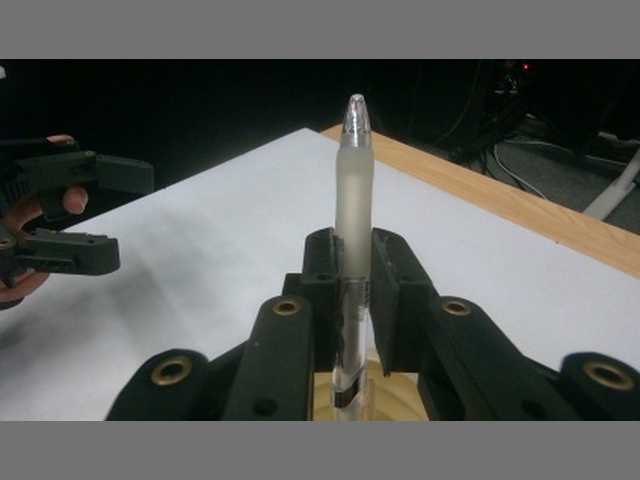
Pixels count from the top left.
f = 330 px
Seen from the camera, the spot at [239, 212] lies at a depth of 0.394 m.
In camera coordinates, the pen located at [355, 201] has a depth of 0.080 m.
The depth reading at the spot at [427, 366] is 0.073 m.
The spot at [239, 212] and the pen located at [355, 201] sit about 0.332 m from each other.
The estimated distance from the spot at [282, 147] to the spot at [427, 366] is 0.476 m.
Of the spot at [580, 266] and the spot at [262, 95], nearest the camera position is the spot at [580, 266].
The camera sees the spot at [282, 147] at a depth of 0.509 m.
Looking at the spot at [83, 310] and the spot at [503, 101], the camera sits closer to the spot at [83, 310].
